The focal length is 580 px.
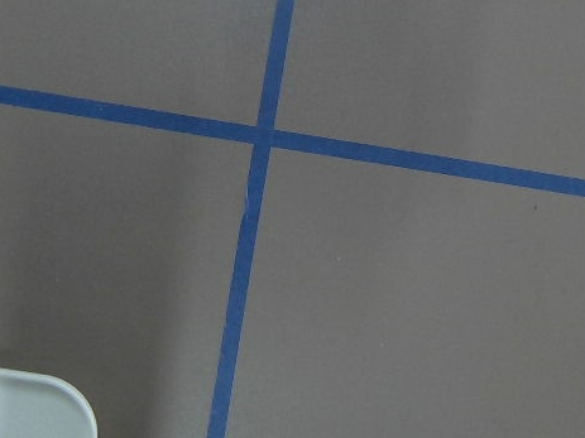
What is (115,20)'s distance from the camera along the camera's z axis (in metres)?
0.328

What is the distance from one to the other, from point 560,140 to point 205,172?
0.686 feet

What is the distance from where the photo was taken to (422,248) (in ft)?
1.120

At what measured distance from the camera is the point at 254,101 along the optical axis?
0.334 m

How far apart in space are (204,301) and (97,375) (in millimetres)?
73

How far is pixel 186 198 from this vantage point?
0.331 metres

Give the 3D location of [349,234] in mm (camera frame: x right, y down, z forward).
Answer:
(33, 9, 338)

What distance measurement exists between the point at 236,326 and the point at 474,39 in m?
0.217

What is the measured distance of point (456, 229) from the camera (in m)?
0.343

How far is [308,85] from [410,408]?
19.7 centimetres

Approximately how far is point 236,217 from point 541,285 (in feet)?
0.601

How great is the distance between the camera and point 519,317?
1.135 ft

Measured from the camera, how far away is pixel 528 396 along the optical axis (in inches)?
13.65

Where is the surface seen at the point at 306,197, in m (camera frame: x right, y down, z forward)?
(0.008, -0.012, 0.336)

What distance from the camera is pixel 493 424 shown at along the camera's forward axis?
345 millimetres

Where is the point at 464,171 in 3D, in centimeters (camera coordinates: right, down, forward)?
(10.0, -2.8, 34.3)

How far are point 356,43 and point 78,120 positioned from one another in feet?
0.541

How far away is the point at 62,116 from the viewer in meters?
0.326

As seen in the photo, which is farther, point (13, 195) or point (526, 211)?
point (526, 211)

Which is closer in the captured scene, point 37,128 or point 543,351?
point 37,128
